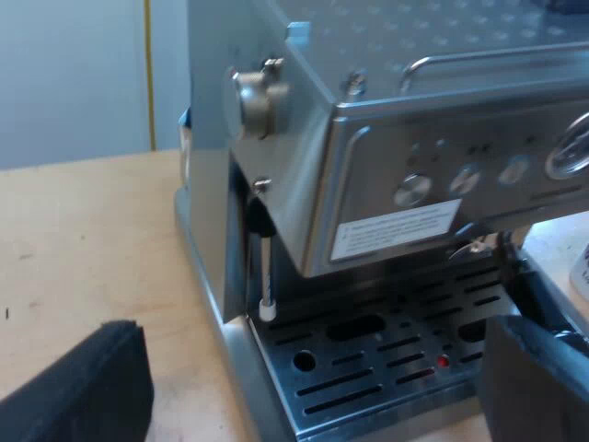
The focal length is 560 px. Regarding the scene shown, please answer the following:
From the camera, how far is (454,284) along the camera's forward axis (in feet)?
1.713

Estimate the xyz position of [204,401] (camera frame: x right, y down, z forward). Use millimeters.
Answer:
(-81, 139, 471)

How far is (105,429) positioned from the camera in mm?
96

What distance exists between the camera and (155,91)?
3.578 ft

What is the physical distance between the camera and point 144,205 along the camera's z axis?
625 mm

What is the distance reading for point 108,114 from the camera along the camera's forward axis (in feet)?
3.554

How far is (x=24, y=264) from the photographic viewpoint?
21.61 inches

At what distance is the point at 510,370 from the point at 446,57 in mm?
158

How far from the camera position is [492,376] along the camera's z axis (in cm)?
11.4

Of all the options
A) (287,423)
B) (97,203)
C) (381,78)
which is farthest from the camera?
(97,203)

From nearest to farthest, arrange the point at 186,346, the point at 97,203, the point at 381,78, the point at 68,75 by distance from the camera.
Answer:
the point at 381,78 → the point at 186,346 → the point at 97,203 → the point at 68,75

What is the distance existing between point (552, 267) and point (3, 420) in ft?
2.113

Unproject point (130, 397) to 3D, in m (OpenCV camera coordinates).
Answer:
(-0.033, 0.031, 0.107)

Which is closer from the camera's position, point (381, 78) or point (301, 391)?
point (381, 78)

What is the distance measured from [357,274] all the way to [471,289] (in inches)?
4.39

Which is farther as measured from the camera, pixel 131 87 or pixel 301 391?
pixel 131 87

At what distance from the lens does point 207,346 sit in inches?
19.98

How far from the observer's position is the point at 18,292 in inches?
20.69

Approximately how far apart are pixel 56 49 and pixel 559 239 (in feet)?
2.781

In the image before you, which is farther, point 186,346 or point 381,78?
point 186,346

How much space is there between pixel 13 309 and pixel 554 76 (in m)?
0.477

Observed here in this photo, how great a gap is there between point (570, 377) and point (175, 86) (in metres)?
1.097

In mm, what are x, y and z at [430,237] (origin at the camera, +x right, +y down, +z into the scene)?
(68, 1, 295)
